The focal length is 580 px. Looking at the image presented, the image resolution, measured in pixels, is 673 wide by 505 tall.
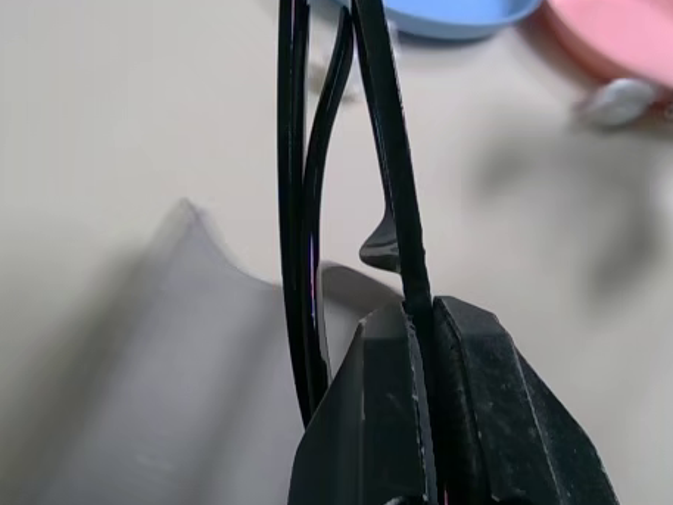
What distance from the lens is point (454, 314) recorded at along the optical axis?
0.083 metres

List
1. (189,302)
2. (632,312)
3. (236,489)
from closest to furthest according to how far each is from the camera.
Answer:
(236,489) → (189,302) → (632,312)

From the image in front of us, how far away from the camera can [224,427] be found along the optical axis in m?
0.217

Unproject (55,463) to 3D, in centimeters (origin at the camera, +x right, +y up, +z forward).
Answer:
(-9.6, -7.2, 20.0)

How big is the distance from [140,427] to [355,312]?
0.097m

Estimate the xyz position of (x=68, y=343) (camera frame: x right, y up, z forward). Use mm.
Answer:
(-103, -35, 226)

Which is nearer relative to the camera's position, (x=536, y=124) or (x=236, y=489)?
(x=236, y=489)

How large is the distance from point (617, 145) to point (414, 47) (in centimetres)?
14.8

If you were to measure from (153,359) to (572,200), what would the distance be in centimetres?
24.0

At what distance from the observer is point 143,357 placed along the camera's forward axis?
0.227m

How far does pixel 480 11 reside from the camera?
424 mm

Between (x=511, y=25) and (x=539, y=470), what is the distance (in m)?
0.433

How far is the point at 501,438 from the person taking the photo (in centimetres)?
6.1

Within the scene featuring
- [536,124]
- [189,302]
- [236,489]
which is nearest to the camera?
[236,489]

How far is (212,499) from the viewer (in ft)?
0.665

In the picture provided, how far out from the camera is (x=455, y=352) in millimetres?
74

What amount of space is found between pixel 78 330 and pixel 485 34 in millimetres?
327

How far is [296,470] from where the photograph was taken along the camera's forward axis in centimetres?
6.3

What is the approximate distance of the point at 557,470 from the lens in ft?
0.195

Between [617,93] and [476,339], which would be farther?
[617,93]

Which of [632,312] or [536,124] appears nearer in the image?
[632,312]

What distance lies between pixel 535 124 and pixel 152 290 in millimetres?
255

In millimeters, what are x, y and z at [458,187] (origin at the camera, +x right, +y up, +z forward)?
(67, 36, 318)
